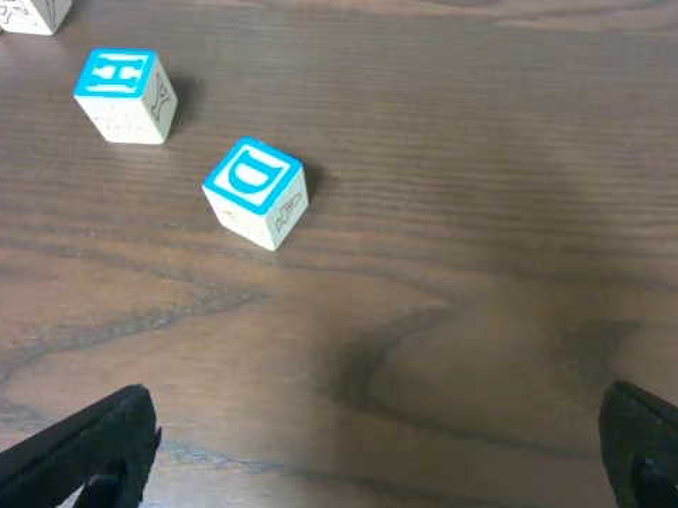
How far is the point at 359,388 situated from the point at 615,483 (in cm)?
9.9

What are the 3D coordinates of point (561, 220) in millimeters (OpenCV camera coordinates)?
(100, -15, 200)

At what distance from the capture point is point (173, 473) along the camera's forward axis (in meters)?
0.163

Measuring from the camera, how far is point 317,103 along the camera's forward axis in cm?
23.5

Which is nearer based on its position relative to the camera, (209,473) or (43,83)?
(209,473)

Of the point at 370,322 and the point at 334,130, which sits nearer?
the point at 370,322

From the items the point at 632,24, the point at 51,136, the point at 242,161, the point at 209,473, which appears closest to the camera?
the point at 209,473

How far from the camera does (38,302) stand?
0.193 metres

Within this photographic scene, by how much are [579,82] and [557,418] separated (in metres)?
0.176

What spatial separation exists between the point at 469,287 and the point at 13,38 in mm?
278

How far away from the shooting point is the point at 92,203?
8.39 inches

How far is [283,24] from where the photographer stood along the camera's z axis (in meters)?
0.261

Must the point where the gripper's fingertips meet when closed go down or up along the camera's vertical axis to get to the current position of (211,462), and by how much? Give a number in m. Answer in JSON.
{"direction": "down", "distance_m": 0.039}

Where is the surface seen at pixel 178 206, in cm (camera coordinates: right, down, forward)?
(-7.1, -2.1, 21.1)

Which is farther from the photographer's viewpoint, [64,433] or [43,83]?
[43,83]

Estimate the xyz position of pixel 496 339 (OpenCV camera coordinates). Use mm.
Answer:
(63, 34, 178)

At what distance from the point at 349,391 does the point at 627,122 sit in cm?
19.3

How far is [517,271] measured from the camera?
0.624 ft

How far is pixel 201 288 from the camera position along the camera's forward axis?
0.193 meters

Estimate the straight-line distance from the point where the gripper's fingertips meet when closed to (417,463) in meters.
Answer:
0.080

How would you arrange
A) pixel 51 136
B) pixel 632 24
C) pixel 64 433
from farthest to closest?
pixel 632 24
pixel 51 136
pixel 64 433

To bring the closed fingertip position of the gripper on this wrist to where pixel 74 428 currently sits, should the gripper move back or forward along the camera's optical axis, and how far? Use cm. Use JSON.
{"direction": "back", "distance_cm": 1.8}

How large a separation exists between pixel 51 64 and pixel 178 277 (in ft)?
0.498

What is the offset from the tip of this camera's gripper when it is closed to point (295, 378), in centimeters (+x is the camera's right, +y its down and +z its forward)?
(-2.2, 1.3, 8.1)

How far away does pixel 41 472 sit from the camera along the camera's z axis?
2.68 inches

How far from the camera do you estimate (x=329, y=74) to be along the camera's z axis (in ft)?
0.798

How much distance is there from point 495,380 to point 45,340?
0.175 m
